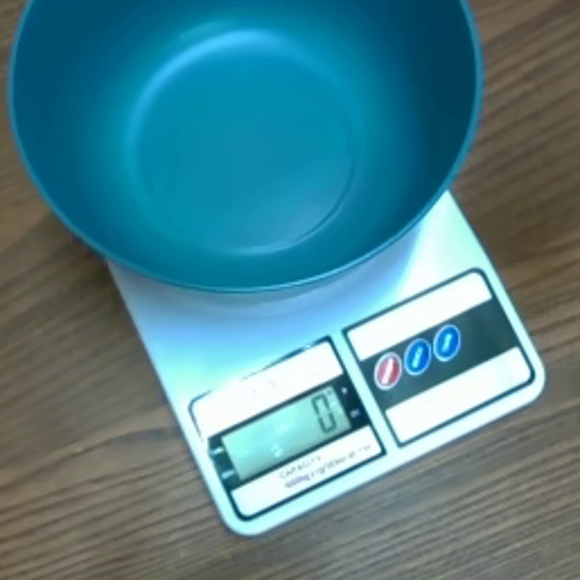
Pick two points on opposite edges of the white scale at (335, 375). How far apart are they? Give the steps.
Physical size ≈ 15.2 cm
Edges: (173, 406), (491, 262)
Apparent size = √((491 − 173)² + (406 − 262)²) = 349 px
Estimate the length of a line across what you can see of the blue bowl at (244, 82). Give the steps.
Physical size ≈ 16.2 cm
Edges: (12, 112), (477, 112)
Apparent size = 477 − 12 = 465 px
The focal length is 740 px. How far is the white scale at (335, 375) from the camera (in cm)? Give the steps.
Distance = focal length × physical size / apparent size = 740 × 15.2 / 349 = 32.2 cm
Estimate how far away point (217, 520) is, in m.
0.320
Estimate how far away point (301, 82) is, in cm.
32.6
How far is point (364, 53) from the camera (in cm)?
32.0
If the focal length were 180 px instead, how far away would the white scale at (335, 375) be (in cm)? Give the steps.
Distance = focal length × physical size / apparent size = 180 × 15.2 / 349 = 7.8 cm
